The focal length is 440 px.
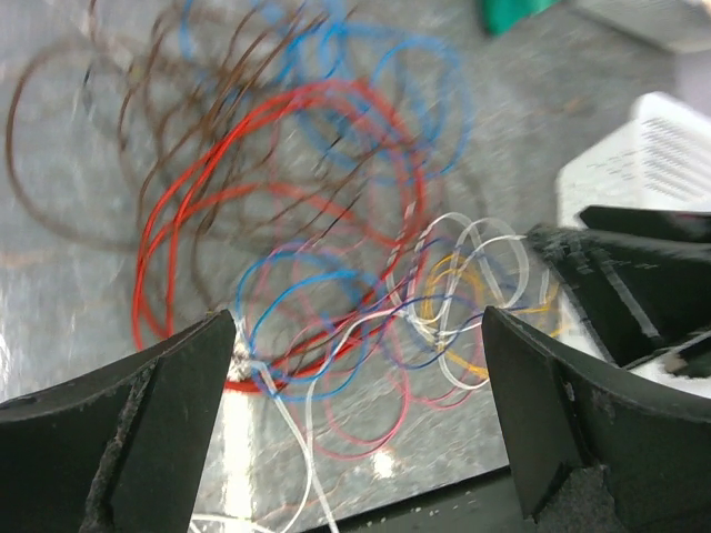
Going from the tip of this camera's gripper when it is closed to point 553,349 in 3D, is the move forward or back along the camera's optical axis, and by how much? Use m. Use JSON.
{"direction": "back", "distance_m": 0.045}

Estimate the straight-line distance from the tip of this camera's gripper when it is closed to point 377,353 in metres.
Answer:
0.19

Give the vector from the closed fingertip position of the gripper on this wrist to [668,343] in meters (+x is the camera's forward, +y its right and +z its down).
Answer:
(0.036, 0.133, 0.014)

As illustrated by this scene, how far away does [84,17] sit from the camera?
246 mm

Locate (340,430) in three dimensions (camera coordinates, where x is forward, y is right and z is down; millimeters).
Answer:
(309, -15, 116)

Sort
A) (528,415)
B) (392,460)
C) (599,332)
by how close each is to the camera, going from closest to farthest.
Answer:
1. (528,415)
2. (599,332)
3. (392,460)

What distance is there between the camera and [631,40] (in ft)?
1.87

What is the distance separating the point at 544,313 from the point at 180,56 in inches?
15.08

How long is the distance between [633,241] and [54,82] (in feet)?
1.01

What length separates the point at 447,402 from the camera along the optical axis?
1.185 ft

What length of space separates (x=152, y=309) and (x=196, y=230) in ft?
0.17

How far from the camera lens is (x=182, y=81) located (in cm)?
27.1

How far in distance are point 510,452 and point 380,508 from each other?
240mm

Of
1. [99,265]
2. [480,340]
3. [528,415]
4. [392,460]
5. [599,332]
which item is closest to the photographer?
[528,415]

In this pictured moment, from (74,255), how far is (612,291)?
0.28 metres

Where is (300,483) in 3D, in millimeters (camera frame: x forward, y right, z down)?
(291, -41, 145)

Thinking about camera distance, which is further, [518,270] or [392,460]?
[518,270]

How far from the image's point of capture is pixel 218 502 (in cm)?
26.3

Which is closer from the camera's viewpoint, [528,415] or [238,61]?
[528,415]

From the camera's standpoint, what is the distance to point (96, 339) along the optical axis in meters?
0.24

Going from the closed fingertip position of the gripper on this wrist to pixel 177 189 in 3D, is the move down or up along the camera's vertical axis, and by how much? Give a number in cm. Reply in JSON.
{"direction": "up", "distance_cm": 6.6}

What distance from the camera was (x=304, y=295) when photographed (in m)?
0.30

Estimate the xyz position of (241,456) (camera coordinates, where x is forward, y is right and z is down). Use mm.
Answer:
(273, -76, 119)

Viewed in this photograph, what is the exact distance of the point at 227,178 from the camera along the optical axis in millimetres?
276

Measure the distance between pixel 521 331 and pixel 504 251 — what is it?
1.006 feet

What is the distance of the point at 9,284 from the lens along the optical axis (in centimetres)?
22.0

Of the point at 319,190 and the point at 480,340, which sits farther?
the point at 480,340
